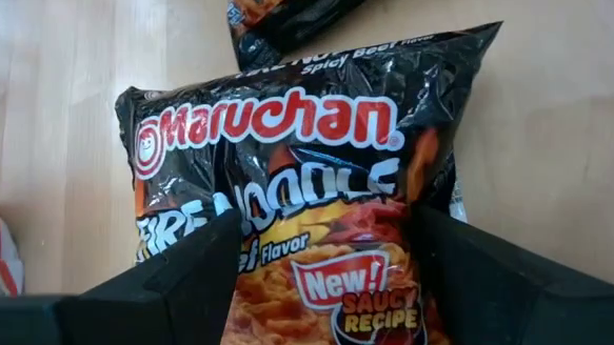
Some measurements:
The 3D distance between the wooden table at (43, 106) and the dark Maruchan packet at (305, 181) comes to 20.8 cm.
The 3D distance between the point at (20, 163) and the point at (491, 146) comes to 26.1 cm.
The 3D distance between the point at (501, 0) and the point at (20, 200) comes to 26.7 cm.
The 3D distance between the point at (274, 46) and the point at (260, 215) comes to 7.6 cm.
